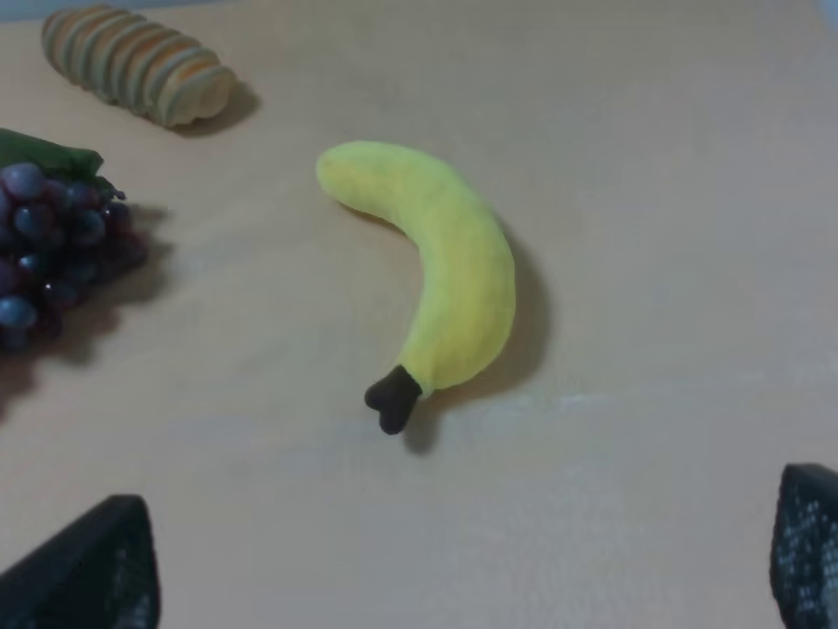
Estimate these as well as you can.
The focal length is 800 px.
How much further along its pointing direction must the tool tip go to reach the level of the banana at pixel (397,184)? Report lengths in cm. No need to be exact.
32
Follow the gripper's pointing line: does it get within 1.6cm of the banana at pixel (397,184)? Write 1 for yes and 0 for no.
0
